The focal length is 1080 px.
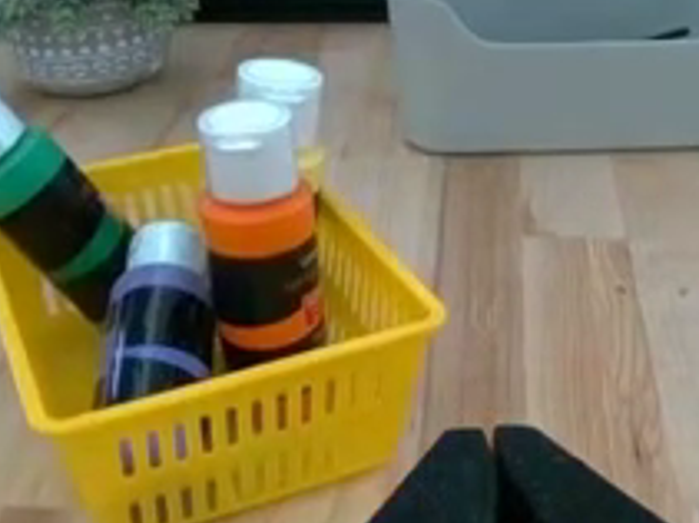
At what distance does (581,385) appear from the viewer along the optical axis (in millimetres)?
359

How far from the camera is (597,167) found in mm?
511

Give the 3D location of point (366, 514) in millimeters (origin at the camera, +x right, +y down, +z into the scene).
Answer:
(5, 74, 309)

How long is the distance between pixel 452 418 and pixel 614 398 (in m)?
0.055

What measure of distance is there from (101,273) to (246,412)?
106 millimetres

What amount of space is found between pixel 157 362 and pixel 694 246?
239 millimetres

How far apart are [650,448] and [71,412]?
0.599ft

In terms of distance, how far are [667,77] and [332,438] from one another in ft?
0.928

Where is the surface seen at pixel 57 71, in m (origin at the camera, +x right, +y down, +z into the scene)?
(-0.157, -0.103, 0.594)

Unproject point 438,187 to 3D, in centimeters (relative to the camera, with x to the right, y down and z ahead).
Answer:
(4.2, -3.4, 50.0)

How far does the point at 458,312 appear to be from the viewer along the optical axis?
403 millimetres

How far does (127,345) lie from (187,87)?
336mm

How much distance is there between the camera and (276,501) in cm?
31.5

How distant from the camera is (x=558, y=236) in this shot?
0.452 metres

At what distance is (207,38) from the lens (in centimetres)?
70.4

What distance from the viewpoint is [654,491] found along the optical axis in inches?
12.24

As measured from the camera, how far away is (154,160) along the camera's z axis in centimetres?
39.5

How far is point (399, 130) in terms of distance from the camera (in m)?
0.558
